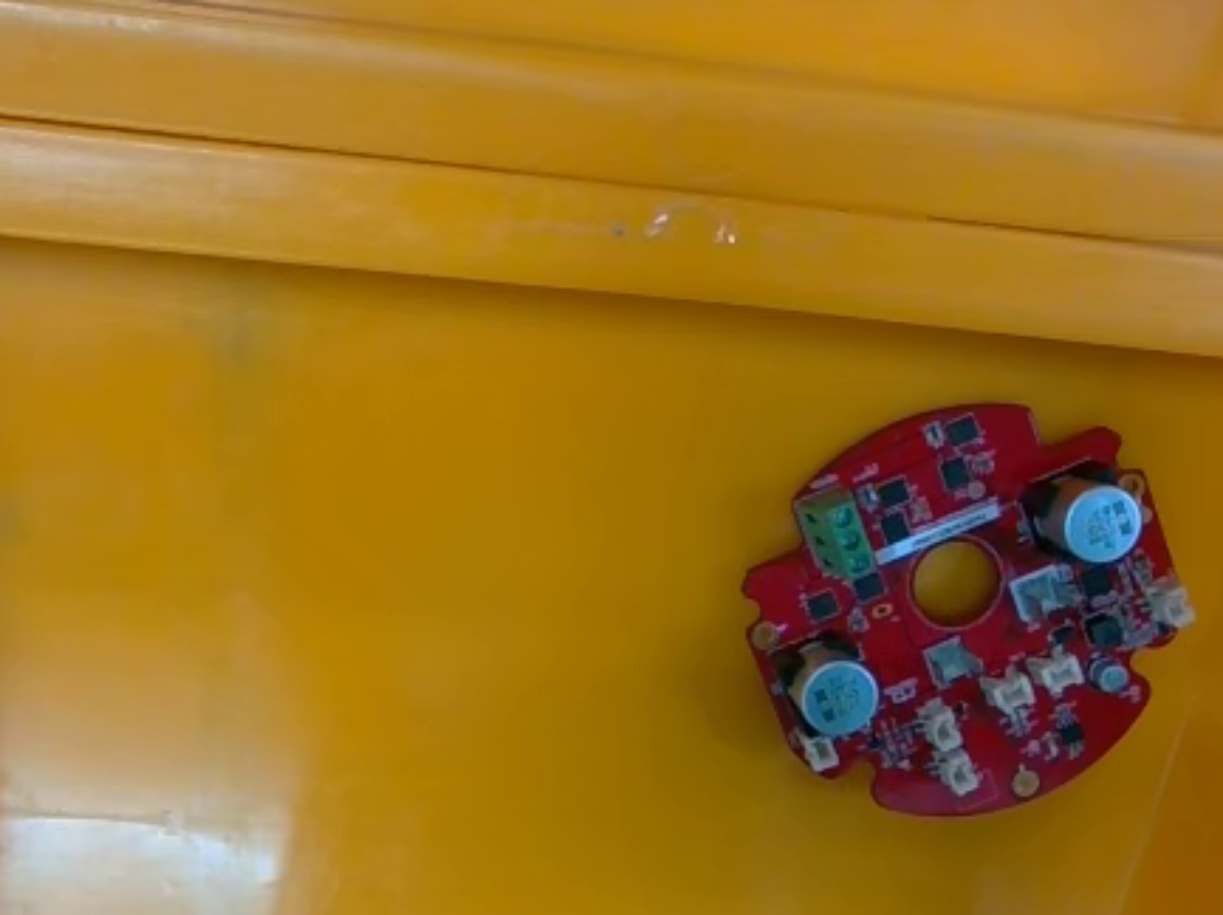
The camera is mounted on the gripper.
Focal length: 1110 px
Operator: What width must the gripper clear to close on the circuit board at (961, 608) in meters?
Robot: 0.089 meters
